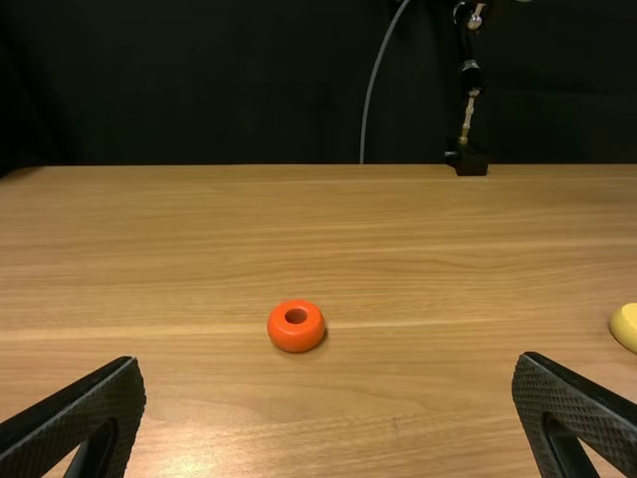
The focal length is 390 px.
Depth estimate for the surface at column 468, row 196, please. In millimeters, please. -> roughly 526 mm
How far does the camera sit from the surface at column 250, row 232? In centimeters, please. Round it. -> roughly 43 cm
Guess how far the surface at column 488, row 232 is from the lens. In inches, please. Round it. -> roughly 18 in
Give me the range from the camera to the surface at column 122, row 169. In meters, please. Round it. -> roughly 0.58 m
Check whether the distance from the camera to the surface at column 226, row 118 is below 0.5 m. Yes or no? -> no
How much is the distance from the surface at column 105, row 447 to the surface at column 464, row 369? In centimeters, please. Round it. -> roughly 26 cm
